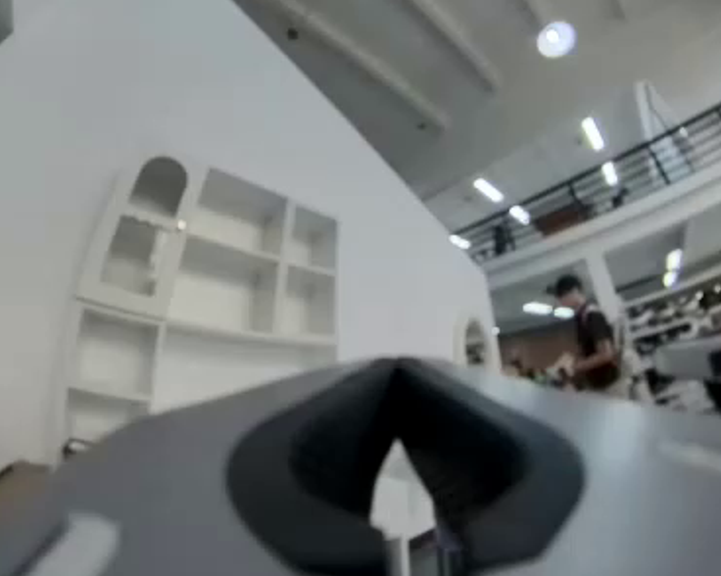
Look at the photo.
depth reading for the spot at pixel 459,220 ... 670 cm.
far object the spot at pixel 414,334 vs the spot at pixel 200,269 ... The spot at pixel 414,334.
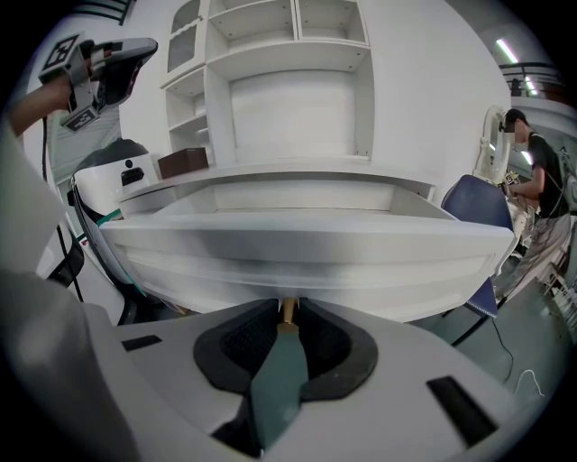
depth reading for the spot at pixel 176,165 ... 43 cm.
far object the spot at pixel 376,152 vs the spot at pixel 298,168 ... The spot at pixel 376,152.
